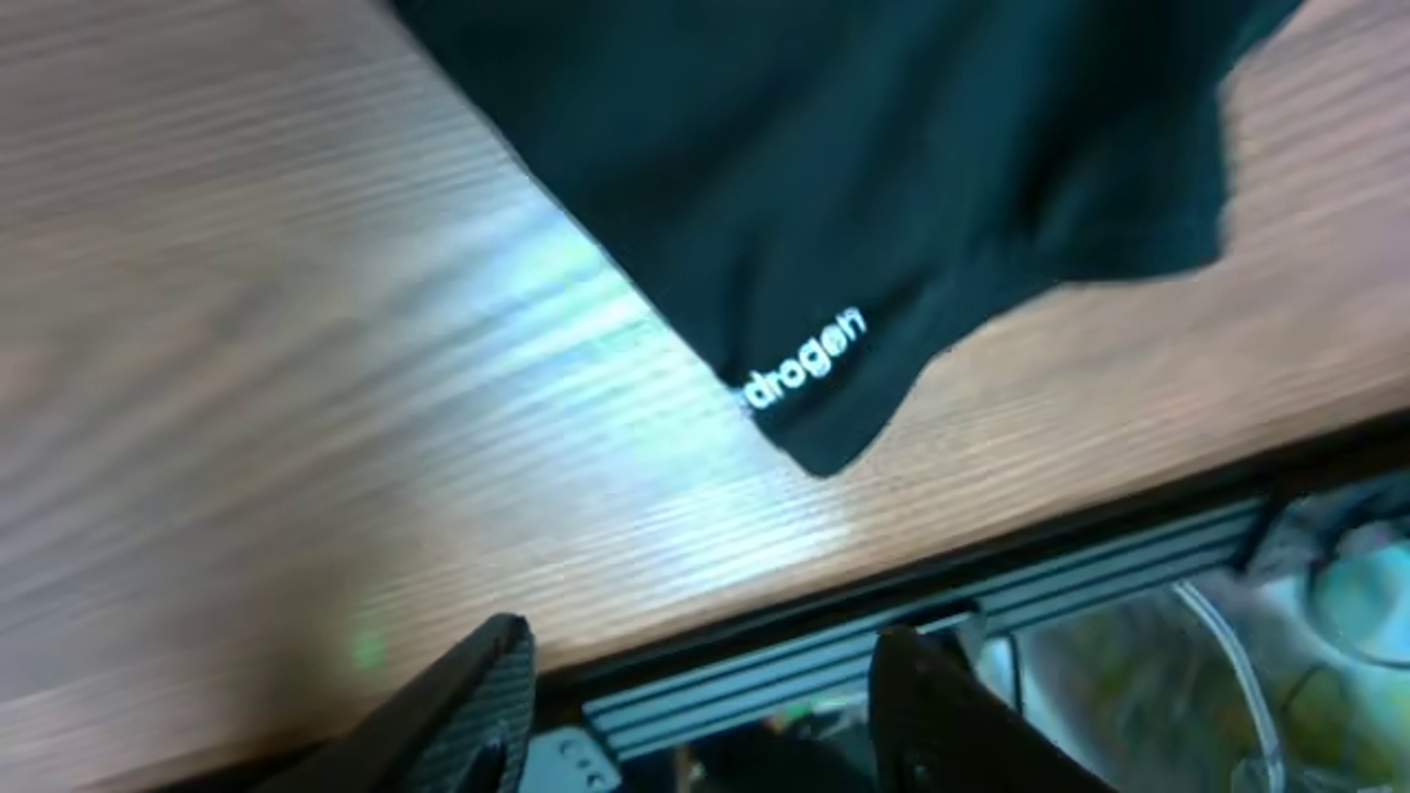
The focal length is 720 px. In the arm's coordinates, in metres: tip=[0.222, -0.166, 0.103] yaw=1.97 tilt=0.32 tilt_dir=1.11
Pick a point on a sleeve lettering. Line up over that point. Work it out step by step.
Sleeve lettering: at (798, 366)
Going straight down, the gripper lands at: (609, 248)
Error right in the picture ≈ 0.050 m
Error up in the picture ≈ -0.038 m
Picture right, in the arm's axes = (cos(yaw), sin(yaw)) = (cos(1.97), sin(1.97)) = (-0.389, 0.921)
Picture up, in the arm's axes = (-sin(yaw), cos(yaw)) = (-0.921, -0.389)
Move = error right × picture right + error up × picture up = 0.050 × (-0.389, 0.921) + (-0.038) × (-0.921, -0.389) = (0.016, 0.061) m
Target = tip + move = (0.222, -0.166) + (0.016, 0.061) = (0.238, -0.105) m
Distance to move = √(0.016² + 0.061²) = 0.063 m
Already lined up (within 0.02 m)? 0.063 ≥ 0.02, so no
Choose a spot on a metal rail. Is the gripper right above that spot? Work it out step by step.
Metal rail: at (1058, 595)
Going straight down, the gripper lands at: (609, 248)
Error right in the picture ≈ 0.183 m
Error up in the picture ≈ -0.183 m
Picture right, in the arm's axes = (cos(yaw), sin(yaw)) = (cos(1.97), sin(1.97)) = (-0.389, 0.921)
Picture up, in the arm's axes = (-sin(yaw), cos(yaw)) = (-0.921, -0.389)
Move = error right × picture right + error up × picture up = 0.183 × (-0.389, 0.921) + (-0.183) × (-0.921, -0.389) = (0.097, 0.240) m
Target = tip + move = (0.222, -0.166) + (0.097, 0.240) = (0.319, 0.074) m
Distance to move = √(0.097² + 0.240²) = 0.259 m
Lined up (within 0.02 m)? 0.259 ≥ 0.02, so no
